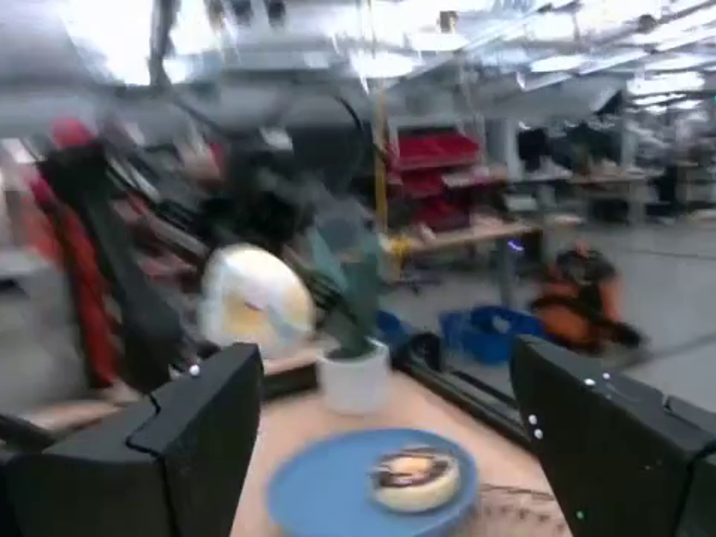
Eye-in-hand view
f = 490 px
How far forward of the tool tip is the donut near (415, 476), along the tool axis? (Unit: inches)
9.6 in
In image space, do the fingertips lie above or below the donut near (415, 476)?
above
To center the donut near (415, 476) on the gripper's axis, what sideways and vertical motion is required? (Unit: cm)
5.4 cm to the right and 26.8 cm down
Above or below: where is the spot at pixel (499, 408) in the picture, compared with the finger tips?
below
